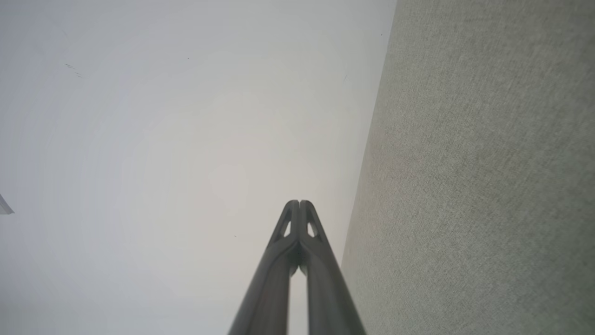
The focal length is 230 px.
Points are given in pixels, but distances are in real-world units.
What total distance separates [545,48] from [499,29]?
0.112 feet

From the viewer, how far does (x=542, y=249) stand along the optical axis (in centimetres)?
11.0

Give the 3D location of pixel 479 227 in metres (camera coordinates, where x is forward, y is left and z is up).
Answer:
(0.150, -0.124, -0.041)

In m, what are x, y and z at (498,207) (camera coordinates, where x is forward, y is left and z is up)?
(0.135, -0.124, -0.024)

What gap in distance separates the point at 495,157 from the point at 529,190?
0.089ft

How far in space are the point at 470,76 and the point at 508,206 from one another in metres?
0.090

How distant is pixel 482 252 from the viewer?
0.485 feet

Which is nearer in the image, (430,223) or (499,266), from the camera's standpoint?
(499,266)

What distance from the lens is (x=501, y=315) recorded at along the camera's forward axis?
5.31 inches

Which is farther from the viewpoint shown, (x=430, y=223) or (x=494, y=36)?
(x=430, y=223)

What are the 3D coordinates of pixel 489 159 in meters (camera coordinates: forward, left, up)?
(0.141, -0.123, 0.005)

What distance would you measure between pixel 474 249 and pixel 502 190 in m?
0.049

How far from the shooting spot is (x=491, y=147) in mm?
139

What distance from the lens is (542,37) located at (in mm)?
106

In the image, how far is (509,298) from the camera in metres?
0.130

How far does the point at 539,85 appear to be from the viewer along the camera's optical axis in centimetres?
10.8

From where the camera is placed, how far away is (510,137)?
12.5 cm

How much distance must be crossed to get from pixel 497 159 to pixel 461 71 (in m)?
0.071

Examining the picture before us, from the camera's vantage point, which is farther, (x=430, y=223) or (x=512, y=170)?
(x=430, y=223)

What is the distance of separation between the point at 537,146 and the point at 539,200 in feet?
0.091

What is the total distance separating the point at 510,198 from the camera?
0.127 m
